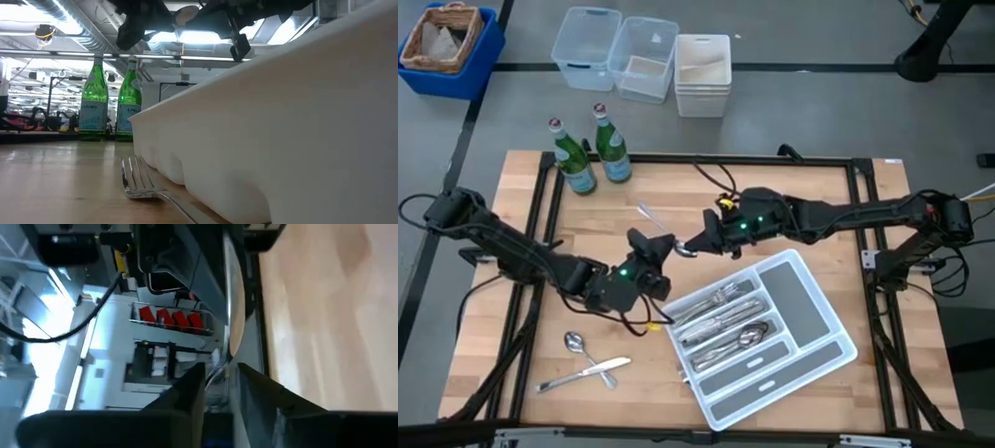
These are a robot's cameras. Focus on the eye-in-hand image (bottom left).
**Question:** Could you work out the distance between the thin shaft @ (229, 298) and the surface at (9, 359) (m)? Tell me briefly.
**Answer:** Looks like 4.15 m.

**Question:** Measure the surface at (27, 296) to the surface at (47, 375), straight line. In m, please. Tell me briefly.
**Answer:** Looks like 1.40 m.

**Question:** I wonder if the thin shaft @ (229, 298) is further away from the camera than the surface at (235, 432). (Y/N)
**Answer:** N.

